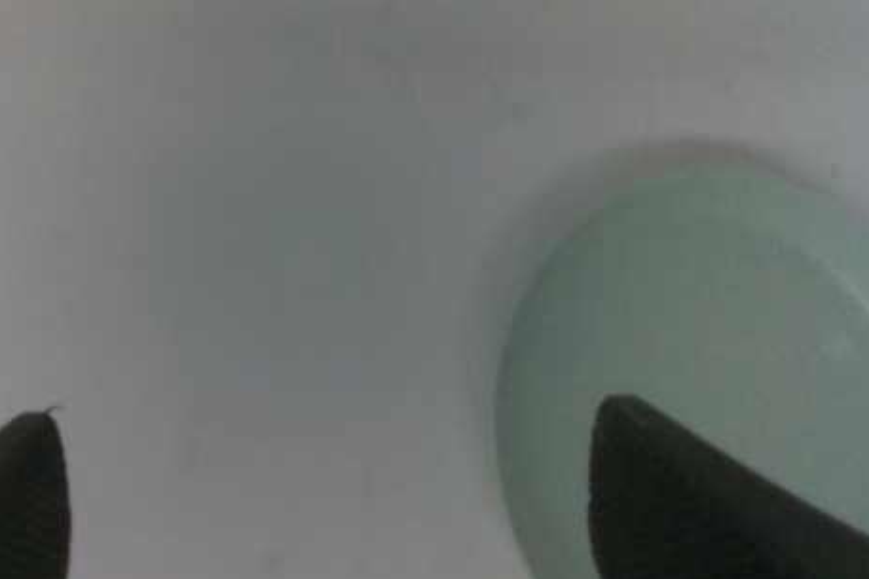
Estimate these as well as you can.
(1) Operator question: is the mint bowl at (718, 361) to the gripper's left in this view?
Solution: no
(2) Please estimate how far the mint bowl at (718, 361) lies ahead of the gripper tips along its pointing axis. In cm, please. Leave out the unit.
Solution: 17.0
